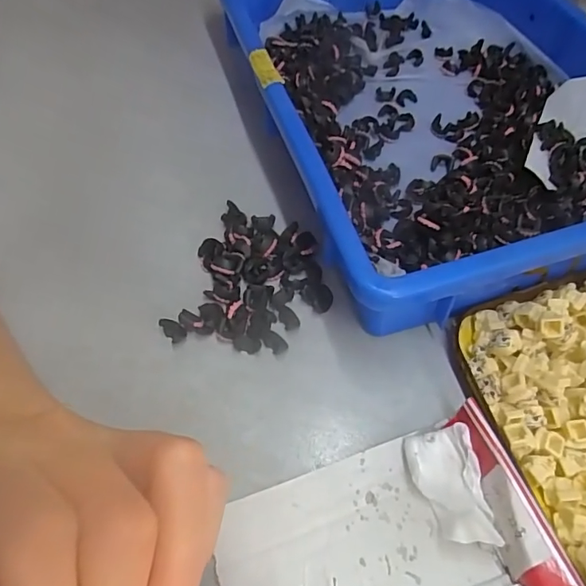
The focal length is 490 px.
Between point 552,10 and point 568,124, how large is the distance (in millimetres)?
107

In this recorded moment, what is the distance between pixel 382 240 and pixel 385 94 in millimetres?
164

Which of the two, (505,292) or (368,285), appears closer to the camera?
(368,285)

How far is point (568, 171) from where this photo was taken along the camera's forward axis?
1.002 ft

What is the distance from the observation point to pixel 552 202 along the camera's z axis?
0.996 feet

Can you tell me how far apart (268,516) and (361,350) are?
100 mm

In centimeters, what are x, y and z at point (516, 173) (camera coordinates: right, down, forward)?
(15.2, -8.1, 32.4)

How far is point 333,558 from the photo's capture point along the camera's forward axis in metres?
0.213

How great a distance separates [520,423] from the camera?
9.03 inches

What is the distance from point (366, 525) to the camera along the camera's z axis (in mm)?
221

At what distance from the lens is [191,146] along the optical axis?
15.15 inches

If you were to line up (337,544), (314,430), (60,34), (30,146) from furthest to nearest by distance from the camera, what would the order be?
(60,34) > (30,146) > (314,430) > (337,544)

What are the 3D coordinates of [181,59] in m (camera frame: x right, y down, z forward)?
(-0.097, -0.206, 0.449)

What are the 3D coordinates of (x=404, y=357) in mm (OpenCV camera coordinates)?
(63, 36, 271)

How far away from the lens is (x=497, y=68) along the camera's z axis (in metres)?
0.389

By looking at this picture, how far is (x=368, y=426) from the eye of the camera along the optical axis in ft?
0.813

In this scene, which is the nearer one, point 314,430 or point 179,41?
point 314,430

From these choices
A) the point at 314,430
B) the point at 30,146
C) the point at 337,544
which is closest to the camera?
the point at 337,544

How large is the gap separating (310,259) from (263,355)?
0.067 metres

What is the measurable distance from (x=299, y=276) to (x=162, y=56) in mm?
278

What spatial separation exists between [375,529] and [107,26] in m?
0.484

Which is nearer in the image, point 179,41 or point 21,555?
point 21,555

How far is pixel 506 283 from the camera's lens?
0.269 meters
